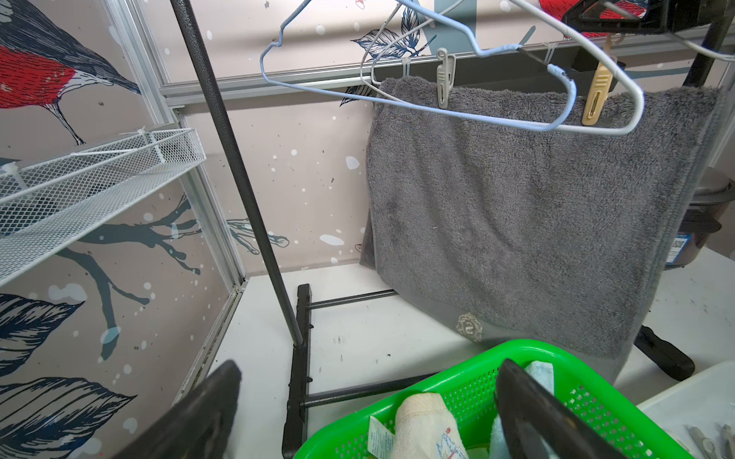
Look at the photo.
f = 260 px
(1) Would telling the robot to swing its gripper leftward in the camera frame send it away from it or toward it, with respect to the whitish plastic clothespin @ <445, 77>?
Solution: away from it
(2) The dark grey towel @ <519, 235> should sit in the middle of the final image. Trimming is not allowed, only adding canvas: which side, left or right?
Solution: right
